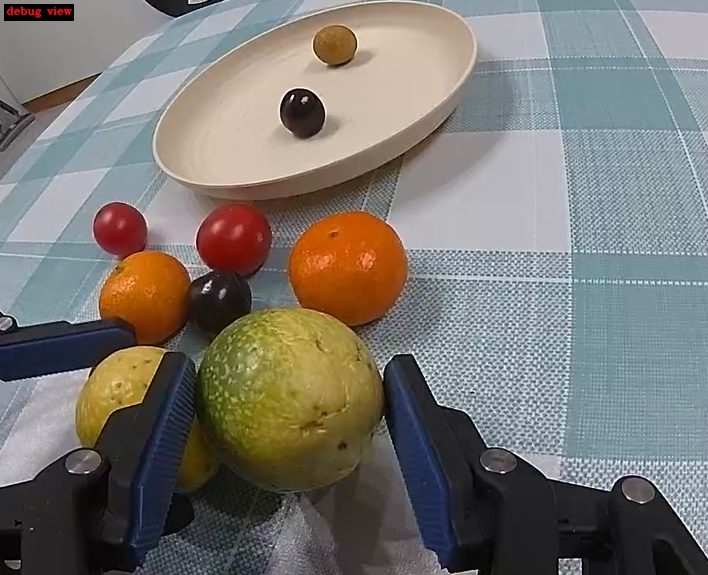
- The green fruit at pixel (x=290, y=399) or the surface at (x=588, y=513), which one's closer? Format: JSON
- {"answer": "surface at (x=588, y=513)"}
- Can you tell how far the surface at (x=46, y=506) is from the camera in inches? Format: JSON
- {"answer_in": 2.5}
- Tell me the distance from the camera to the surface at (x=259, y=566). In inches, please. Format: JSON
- {"answer_in": 5.1}
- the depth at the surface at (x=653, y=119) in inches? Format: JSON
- {"answer_in": 7.7}
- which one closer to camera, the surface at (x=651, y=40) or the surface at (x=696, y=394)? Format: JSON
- {"answer": "surface at (x=696, y=394)"}
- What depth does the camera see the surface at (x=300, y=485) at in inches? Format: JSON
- {"answer_in": 4.3}
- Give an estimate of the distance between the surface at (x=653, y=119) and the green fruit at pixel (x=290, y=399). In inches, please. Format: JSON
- {"answer_in": 8.3}
